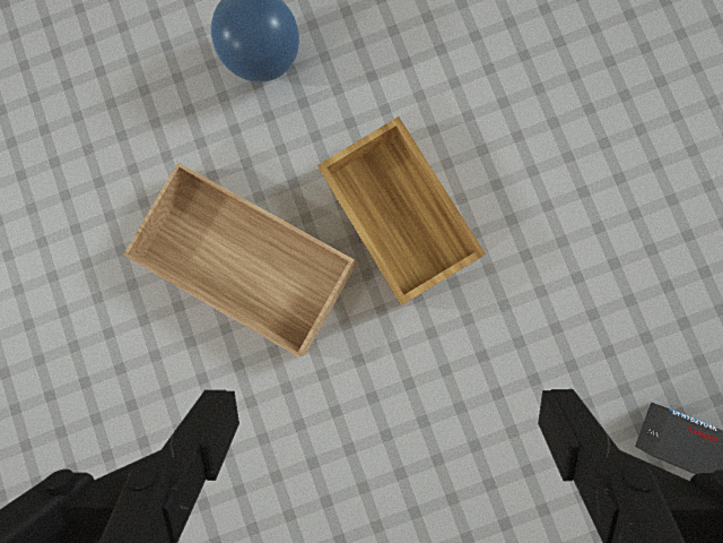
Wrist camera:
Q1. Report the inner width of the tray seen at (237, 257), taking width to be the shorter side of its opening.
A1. About 3 inches

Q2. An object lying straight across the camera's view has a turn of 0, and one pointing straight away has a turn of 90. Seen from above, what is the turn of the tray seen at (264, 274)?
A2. About 29°

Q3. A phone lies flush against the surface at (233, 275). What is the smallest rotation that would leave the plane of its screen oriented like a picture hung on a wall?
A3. About 90°

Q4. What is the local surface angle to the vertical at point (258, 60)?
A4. About 27°

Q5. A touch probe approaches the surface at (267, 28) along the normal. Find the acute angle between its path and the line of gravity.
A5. About 37°

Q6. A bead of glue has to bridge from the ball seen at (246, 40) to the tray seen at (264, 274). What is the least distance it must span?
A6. About 3 inches

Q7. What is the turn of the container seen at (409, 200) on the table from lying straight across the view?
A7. About 59°

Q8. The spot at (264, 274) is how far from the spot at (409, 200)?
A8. About 4 inches

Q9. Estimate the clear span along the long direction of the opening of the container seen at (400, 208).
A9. About 4 inches

